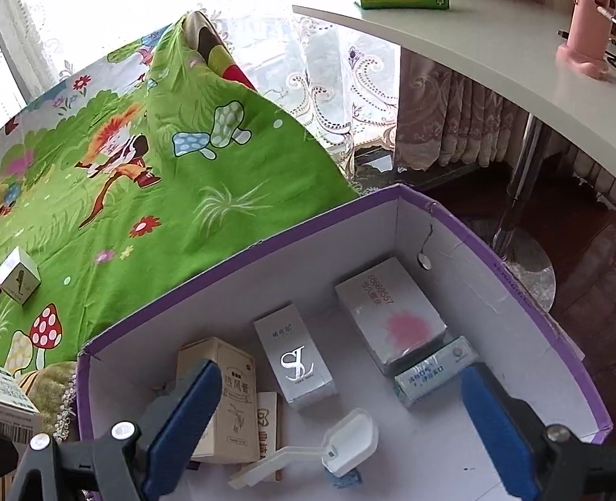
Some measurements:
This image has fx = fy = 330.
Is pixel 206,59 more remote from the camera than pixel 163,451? Yes
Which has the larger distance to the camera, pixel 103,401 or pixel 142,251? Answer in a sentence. When pixel 103,401 and pixel 142,251 are compared by camera distance, the farther is pixel 142,251.
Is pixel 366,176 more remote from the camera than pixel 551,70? Yes
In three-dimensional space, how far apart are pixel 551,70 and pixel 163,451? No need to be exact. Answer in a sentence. The estimated distance from pixel 163,451 to pixel 551,70 is 363 mm.
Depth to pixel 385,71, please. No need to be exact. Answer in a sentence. Pixel 385,71 sits 835 mm from the camera.
